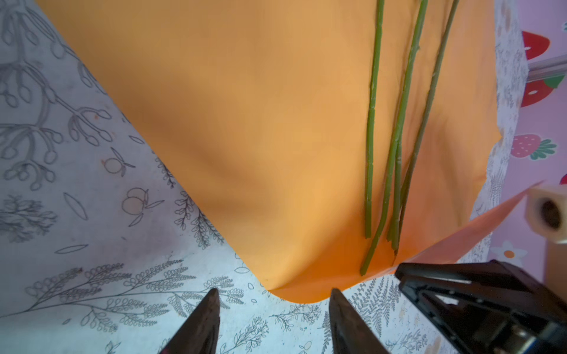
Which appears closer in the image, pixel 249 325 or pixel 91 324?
pixel 91 324

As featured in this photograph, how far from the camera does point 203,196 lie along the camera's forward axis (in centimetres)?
11.9

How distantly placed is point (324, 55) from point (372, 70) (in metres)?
0.061

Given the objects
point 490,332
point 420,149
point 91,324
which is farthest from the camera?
point 420,149

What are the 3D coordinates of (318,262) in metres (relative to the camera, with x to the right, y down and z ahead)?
(0.038, 0.065, 0.177)

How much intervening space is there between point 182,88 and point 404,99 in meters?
0.223

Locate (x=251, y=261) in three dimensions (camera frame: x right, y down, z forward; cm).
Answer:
(-1.7, 5.1, 14.2)

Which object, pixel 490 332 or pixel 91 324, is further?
pixel 490 332

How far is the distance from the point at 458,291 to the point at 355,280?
80 mm

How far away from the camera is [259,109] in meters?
0.131

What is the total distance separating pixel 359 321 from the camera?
71 mm

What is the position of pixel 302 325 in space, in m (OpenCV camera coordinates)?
(0.024, 0.117, 0.177)

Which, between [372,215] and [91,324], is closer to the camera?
[91,324]

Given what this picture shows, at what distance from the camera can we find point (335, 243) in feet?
0.612

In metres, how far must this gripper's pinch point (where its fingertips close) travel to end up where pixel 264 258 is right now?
0.053

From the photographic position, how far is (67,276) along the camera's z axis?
92 millimetres

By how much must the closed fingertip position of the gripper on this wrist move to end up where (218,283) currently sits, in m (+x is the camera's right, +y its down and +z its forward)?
(-0.037, 0.010, 0.037)

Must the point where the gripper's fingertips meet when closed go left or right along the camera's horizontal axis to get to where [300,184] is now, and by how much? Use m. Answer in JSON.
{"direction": "right", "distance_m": 0.020}

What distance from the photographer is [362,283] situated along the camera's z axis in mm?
219

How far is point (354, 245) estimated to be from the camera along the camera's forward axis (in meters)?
0.202

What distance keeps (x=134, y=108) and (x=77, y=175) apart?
0.038 metres

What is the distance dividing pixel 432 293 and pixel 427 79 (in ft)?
0.743

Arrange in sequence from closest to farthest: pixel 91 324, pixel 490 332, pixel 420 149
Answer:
pixel 91 324 < pixel 490 332 < pixel 420 149

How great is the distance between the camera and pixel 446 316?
161 millimetres

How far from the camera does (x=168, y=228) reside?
0.112 meters

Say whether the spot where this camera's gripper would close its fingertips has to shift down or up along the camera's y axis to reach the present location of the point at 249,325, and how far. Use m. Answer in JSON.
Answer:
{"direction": "down", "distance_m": 0.047}

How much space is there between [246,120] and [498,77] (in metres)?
0.553
